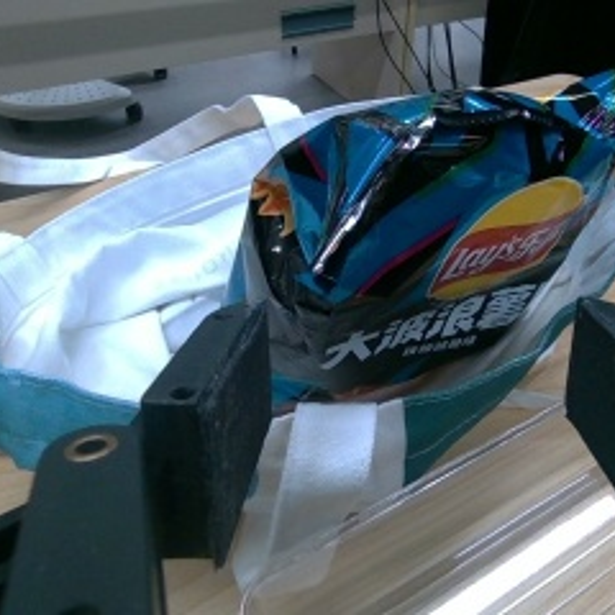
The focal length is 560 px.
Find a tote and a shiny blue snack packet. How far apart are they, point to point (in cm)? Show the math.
Tote: pixel (103, 288), depth ~ 29.8 cm
Shiny blue snack packet: pixel (424, 203), depth ~ 14.9 cm
Difference across the image ~ 15.6 cm
Depth difference = 29.8 - 14.9 = 14.9 cm
Distance = sqrt(difference across the image**2 + depth difference**2) = sqrt(15.6**2 + 14.9**2) = 21.6 cm
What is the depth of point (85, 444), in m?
0.07
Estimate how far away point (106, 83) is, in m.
1.76
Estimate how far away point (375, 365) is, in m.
0.21
